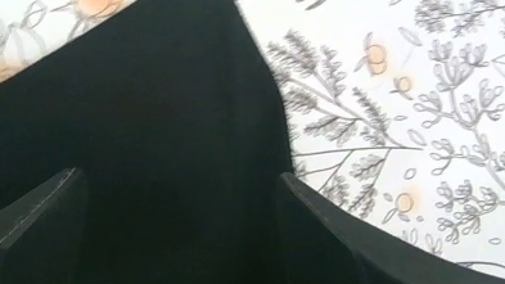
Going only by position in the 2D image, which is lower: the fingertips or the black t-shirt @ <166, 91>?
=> the fingertips
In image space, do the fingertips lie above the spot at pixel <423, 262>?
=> yes
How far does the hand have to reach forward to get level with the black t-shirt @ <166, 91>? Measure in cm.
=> 5.2 cm
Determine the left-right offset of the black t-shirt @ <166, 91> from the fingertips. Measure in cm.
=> left by 0.5 cm
